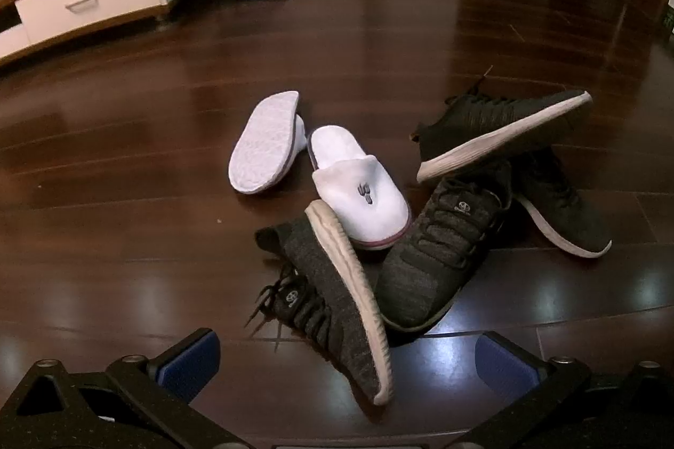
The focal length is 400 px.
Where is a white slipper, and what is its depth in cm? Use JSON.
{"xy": [352, 183], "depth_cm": 56.2}
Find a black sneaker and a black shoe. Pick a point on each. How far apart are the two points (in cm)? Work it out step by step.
Black sneaker: at (563, 216), depth ≈ 53.0 cm
Black shoe: at (424, 272), depth ≈ 47.6 cm
Offset in the image plane ≈ 23.6 cm
Depth offset = 53.0 - 47.6 = 5.4 cm
Distance = √(offset in the image plane² + depth offset²) = √(23.6² + 5.4²) = 24.2 cm
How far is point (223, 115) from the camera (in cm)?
73.2
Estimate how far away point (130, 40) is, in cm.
97.9
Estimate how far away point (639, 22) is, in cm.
125.9
